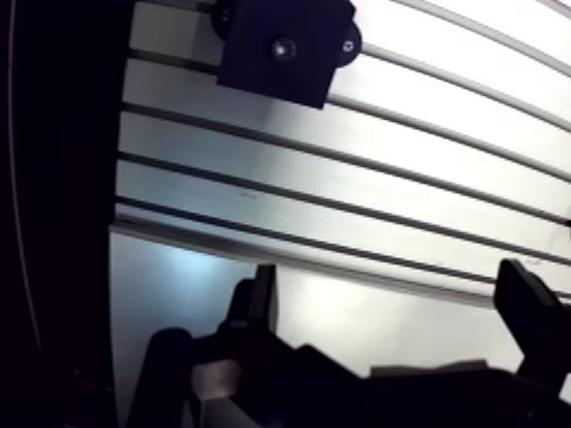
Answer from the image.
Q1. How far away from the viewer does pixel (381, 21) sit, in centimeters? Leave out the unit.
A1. 33.2

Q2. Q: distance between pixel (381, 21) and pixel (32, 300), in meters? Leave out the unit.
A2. 1.876

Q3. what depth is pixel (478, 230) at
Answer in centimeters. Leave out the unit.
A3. 44.4

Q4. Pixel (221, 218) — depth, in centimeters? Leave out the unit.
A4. 45.1

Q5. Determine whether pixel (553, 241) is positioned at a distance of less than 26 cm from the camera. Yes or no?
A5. no

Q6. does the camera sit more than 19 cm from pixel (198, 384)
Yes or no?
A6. no

